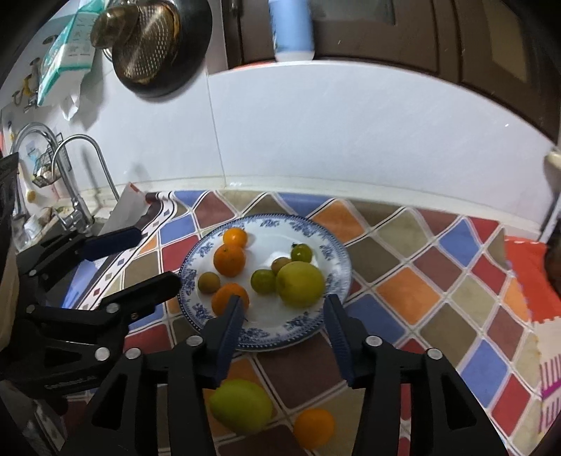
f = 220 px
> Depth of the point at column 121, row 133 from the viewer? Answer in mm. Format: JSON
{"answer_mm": 345}
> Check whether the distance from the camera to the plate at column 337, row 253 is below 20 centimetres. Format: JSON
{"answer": false}
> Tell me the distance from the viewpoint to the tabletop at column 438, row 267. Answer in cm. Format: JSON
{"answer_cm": 25.3}
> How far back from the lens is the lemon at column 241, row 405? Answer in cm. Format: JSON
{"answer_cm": 12.1}
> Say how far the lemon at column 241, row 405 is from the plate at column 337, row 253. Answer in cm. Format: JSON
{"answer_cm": 21.0}
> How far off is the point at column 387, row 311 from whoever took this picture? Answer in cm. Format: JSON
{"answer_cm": 21.6}
